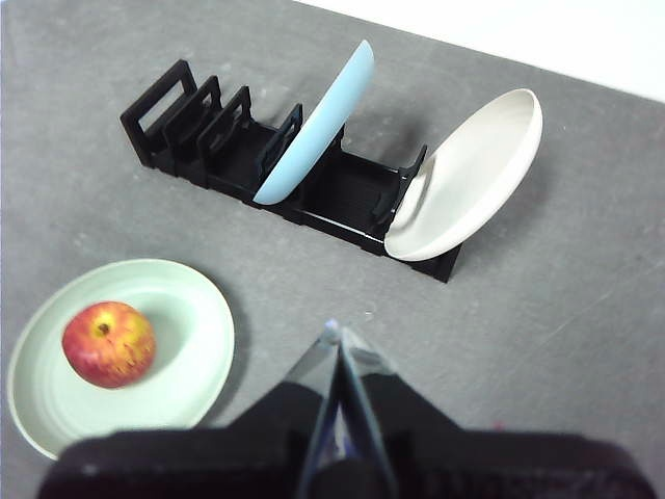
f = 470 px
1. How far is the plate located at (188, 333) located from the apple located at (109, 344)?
I'd say 3.2 inches.
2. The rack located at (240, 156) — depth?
Maybe 23.5 inches.
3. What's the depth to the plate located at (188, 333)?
I'd say 18.2 inches.
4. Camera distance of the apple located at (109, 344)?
The camera is 15.5 inches from the apple located at (109, 344).
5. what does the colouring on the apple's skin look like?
it's a blotchy mix of red and yellow.
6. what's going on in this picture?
a gripper is over a grey surface with an apple on a pale green plate and a black rack holding a blue plate and a cream one.
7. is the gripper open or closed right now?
the gripper looks closed, with its fingertips together.
